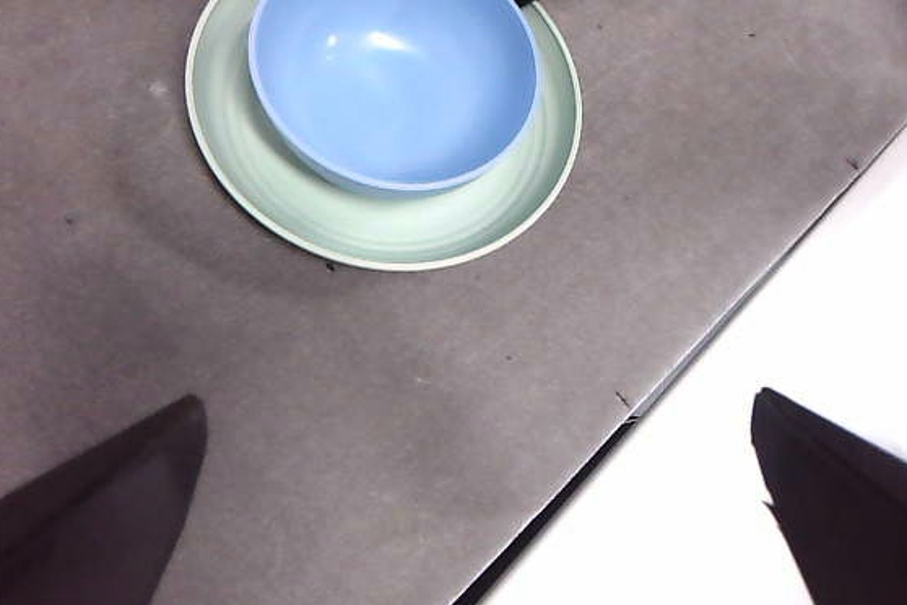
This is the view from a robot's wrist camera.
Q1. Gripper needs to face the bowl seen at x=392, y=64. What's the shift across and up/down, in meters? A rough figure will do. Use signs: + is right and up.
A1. (-0.05, +0.02)

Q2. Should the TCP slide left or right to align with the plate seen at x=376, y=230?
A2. left

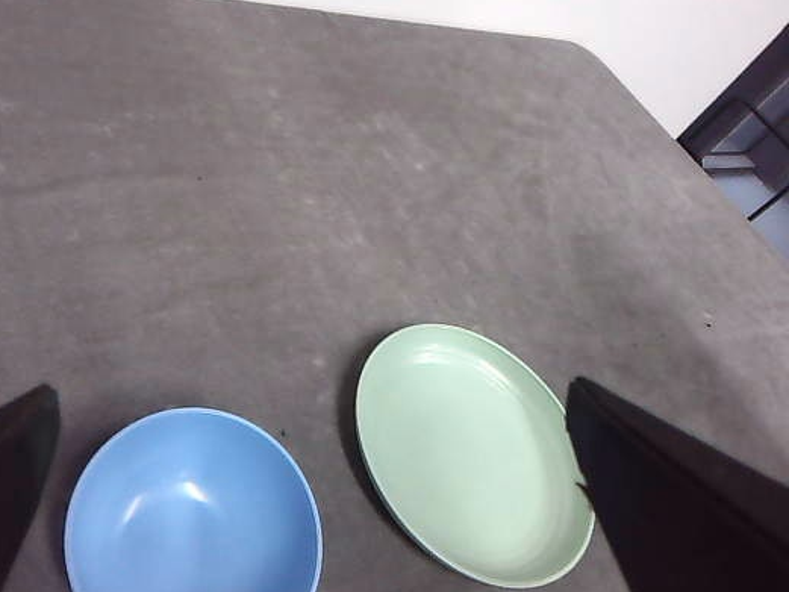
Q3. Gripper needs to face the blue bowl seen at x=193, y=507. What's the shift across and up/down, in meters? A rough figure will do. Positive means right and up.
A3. (-0.07, -0.23)

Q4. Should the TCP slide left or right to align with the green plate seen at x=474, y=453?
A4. right

